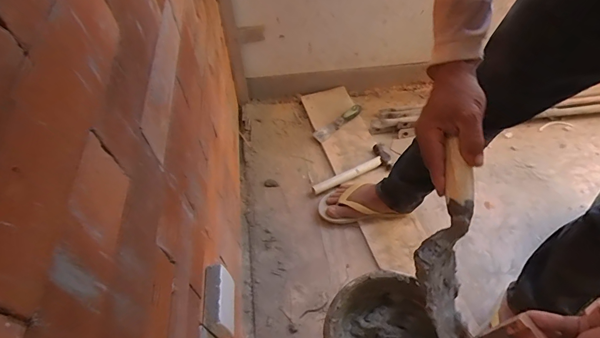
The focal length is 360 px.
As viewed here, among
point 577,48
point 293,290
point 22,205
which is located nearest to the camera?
point 22,205

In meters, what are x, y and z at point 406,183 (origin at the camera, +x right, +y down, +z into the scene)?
(0.260, 0.035, 0.876)

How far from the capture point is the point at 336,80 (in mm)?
1212

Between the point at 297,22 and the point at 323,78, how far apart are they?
22.1 cm

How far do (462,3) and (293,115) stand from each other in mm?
780

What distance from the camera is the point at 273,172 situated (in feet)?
3.425

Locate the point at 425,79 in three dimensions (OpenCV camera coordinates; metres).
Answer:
(0.424, -0.303, 1.213)

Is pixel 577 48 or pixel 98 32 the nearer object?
pixel 98 32

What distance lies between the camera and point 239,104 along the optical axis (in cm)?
114.8

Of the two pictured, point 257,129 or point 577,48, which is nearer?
point 577,48

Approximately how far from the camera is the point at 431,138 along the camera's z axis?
0.431 metres

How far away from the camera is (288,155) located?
1.090 meters

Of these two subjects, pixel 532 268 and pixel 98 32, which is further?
pixel 532 268

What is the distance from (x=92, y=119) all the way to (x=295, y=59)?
0.955 metres

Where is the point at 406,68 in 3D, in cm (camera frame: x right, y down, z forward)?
(34.7, -32.8, 117.0)

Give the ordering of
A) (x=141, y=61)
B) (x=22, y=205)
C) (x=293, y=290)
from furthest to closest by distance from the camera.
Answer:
(x=293, y=290), (x=141, y=61), (x=22, y=205)

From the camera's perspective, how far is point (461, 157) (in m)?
0.427

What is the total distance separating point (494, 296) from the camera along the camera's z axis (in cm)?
84.1

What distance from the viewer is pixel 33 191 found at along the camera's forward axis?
0.182 meters

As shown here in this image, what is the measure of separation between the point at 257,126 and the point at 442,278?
83.0cm

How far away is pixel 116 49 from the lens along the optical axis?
294 millimetres

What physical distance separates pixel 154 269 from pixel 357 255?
631 mm

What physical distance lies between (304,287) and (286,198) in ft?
0.833
